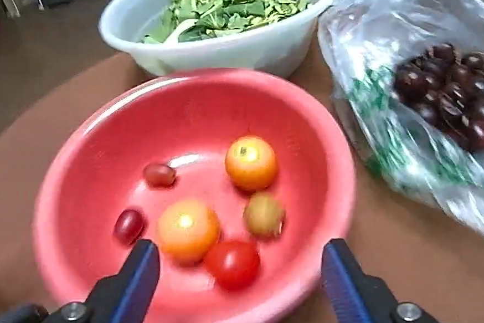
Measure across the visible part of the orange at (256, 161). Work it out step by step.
Actual size ≈ 3.4 cm
Opposite edges: (226, 170), (275, 157)
Apparent size = √((275 - 226)² + (170 - 157)²) = 51 px
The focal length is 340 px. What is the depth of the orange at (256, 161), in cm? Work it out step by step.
Distance from the camera = focal length · actual size / apparent size = 340 · 3.4 / 51 = 22.7 cm
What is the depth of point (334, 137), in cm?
19.5
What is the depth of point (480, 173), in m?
0.16
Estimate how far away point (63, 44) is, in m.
1.59
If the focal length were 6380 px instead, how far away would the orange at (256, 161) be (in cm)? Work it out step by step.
Distance from the camera = focal length · actual size / apparent size = 6380 · 3.4 / 51 = 425.3 cm
